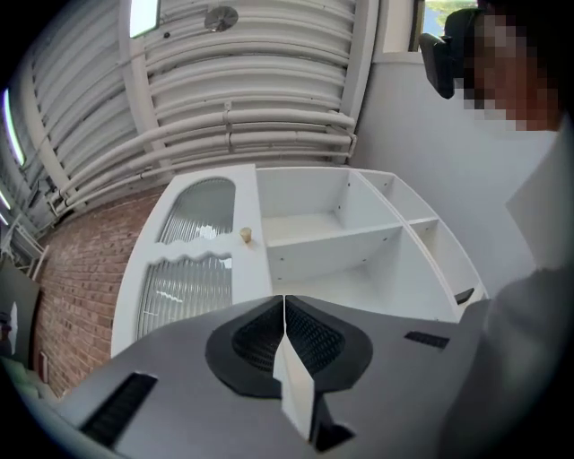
Of the knob seen at (244,236) and the surface at (204,186), the camera is farther from the surface at (204,186).
The surface at (248,116) sits 72.1 centimetres from the camera.
The estimated depth of the surface at (345,299) from the camera is 40.5 centimetres.
The surface at (255,282) lies at roughly 18.3 centimetres from the camera.
The scene depth at the surface at (265,182) is 49.0 centimetres.
Straight-line distance, the knob seen at (244,236) to the surface at (288,120): 98.3 centimetres.
